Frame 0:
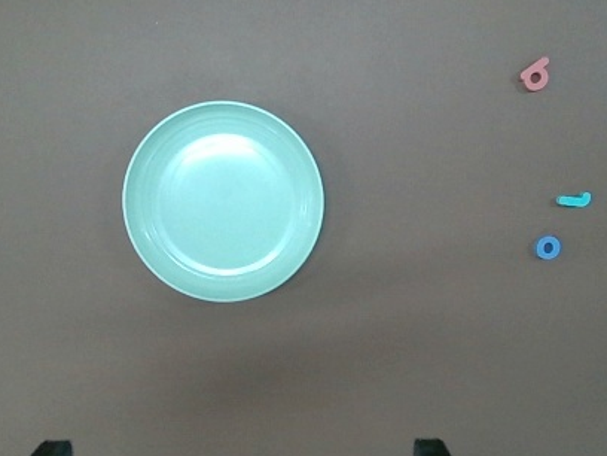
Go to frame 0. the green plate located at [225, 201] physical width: 8 inches
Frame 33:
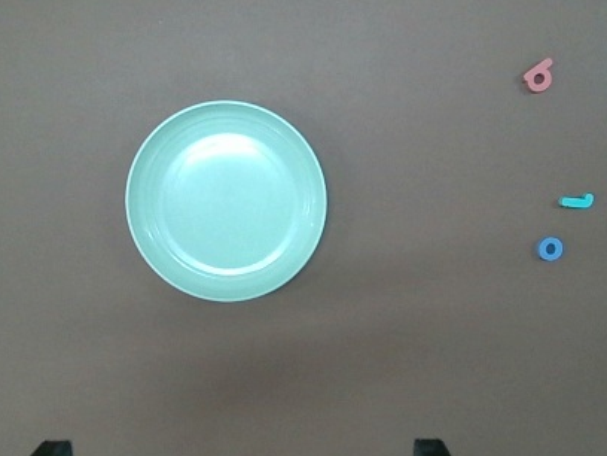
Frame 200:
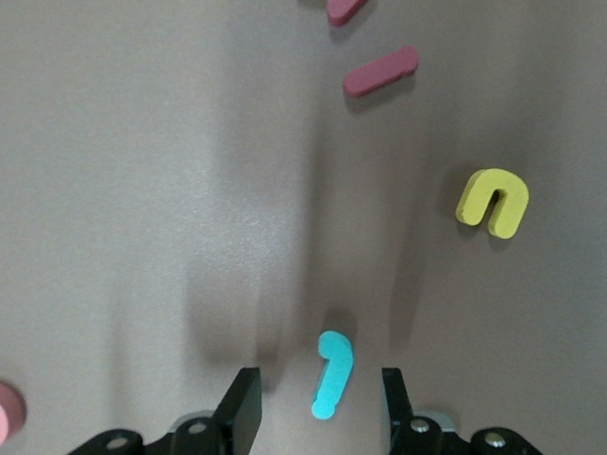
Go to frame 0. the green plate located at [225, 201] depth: 23 inches
